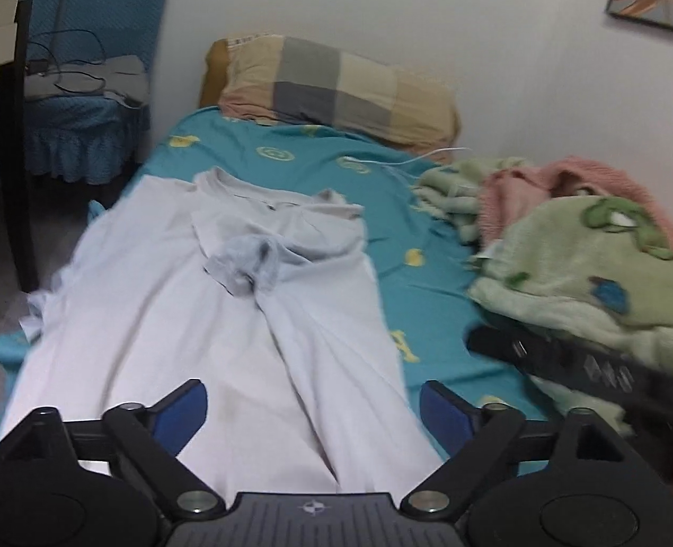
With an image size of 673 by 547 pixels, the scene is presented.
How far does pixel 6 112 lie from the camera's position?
0.51 meters

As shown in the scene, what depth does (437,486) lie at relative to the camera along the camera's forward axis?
2.52 inches

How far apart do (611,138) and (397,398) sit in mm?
1094

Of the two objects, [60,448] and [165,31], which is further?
[165,31]

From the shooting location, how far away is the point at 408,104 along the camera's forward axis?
1098mm

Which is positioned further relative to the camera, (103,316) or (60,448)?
(103,316)

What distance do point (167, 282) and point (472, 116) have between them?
4.408 ft

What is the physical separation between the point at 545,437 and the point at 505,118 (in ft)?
5.13

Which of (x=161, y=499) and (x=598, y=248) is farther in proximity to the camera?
(x=598, y=248)

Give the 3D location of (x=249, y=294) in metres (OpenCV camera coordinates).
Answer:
(-0.087, 0.021, 0.391)

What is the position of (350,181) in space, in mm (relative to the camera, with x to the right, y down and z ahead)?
(28, -185, 782)

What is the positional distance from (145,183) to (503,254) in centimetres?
53.2

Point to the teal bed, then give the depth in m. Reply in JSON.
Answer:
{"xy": [437, 261], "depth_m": 0.644}

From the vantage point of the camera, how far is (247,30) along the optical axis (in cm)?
109.5

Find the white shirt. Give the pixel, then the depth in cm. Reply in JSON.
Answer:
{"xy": [215, 346], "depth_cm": 31.6}

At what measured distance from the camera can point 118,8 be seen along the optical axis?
3.014 ft

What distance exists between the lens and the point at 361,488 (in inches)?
9.19

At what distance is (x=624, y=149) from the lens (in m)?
0.86

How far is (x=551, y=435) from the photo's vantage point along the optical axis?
0.276 ft
